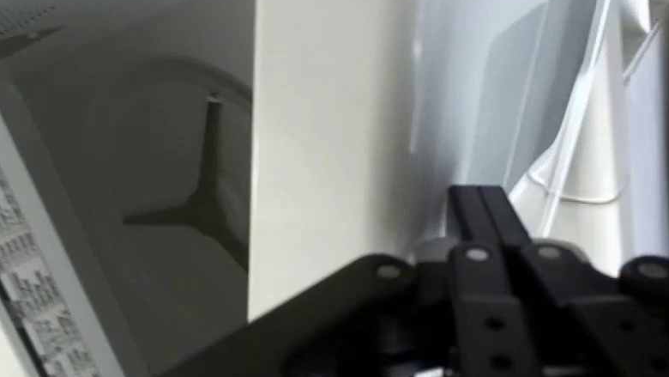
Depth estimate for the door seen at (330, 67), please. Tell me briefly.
That's 15.0 centimeters.
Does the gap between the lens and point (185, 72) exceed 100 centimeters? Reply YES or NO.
NO
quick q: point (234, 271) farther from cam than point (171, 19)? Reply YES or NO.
YES
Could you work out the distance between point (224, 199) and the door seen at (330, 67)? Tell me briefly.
My estimate is 40.7 centimeters.
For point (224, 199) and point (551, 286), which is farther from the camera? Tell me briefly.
The more distant is point (224, 199).
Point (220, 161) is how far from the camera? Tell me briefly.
I'd say 52.8 centimeters.
